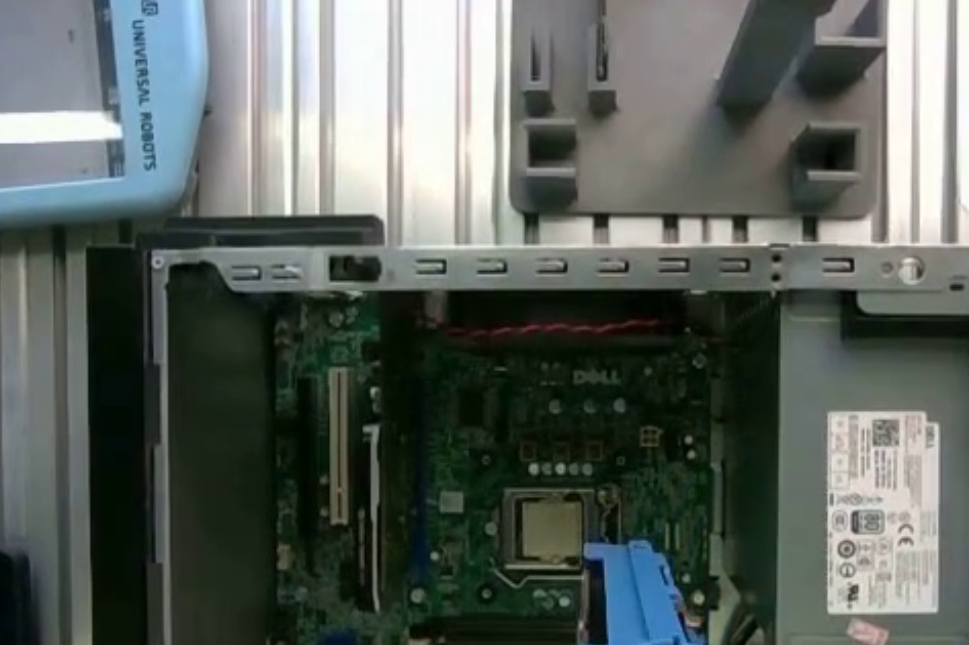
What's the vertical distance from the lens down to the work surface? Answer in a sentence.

The camera is at 0.465 m.

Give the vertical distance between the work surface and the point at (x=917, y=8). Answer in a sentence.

It's 0.000 m up.

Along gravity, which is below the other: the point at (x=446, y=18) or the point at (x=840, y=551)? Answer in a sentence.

The point at (x=446, y=18) is lower.

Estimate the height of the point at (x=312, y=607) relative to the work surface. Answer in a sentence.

Its height is 0.017 m.

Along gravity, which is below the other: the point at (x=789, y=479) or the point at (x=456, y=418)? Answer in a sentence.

The point at (x=456, y=418) is lower.

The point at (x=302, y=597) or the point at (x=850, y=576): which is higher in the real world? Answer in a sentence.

The point at (x=850, y=576) is higher.

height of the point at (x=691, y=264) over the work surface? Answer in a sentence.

It's 0.170 m up.

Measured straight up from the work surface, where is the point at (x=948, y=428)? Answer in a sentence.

Its height is 0.157 m.

